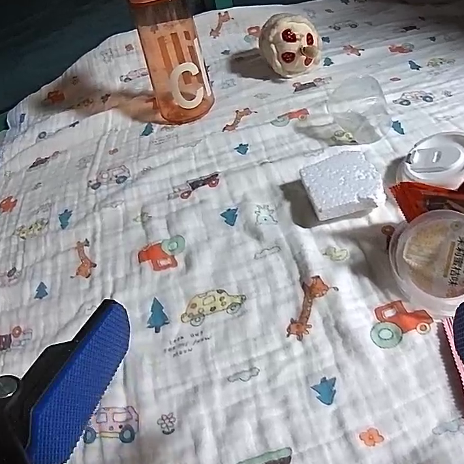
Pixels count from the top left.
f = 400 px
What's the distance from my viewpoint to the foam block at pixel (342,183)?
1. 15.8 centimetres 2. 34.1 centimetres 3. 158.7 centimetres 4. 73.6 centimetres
2

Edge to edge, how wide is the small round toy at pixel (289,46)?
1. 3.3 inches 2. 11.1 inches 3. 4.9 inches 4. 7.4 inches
1

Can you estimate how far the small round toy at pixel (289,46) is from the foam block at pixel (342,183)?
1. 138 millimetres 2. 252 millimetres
2

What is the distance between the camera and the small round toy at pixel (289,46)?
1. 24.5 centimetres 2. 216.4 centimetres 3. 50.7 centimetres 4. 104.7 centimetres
3

